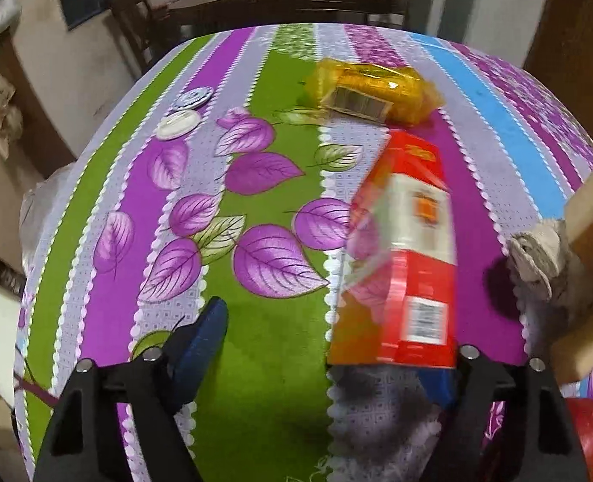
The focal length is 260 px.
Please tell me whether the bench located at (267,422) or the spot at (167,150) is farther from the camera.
spot at (167,150)
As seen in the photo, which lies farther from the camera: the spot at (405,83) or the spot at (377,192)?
spot at (405,83)
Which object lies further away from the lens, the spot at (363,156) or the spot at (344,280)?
spot at (363,156)
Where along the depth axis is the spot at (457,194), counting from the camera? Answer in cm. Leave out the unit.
14.5
